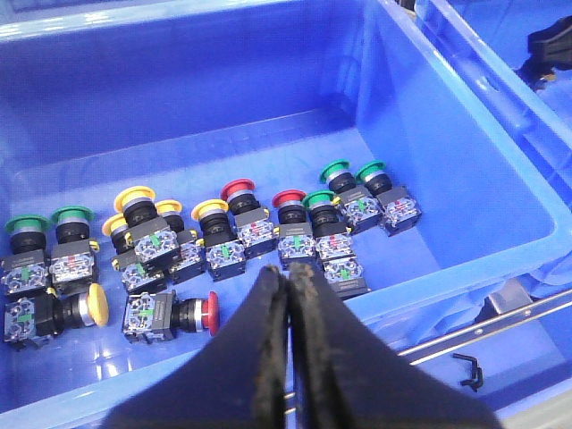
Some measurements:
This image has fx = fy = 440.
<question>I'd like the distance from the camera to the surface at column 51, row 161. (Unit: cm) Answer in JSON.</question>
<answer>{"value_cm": 48.4}</answer>
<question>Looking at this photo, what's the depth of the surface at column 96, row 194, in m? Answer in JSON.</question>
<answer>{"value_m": 0.471}</answer>
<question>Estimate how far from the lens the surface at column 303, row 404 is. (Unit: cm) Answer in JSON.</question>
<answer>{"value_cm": 8.4}</answer>
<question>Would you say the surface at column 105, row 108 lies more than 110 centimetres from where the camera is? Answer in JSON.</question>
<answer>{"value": false}</answer>
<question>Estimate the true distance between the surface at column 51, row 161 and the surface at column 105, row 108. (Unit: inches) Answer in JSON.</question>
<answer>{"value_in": 3.7}</answer>
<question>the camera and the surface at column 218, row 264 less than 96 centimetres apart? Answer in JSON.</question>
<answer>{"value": true}</answer>
